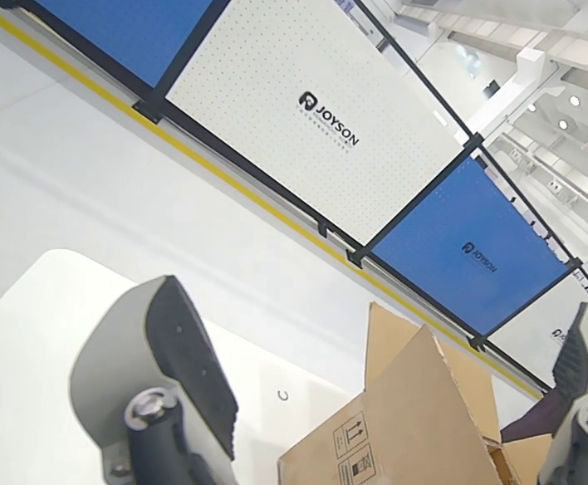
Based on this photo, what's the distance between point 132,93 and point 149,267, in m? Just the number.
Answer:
1.208
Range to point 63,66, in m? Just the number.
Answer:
2.107
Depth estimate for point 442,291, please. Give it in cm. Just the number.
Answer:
294.6
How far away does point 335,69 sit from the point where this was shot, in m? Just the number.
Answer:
2.161
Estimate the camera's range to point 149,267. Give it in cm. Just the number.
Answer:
150.1
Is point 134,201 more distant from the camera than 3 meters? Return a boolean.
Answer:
false
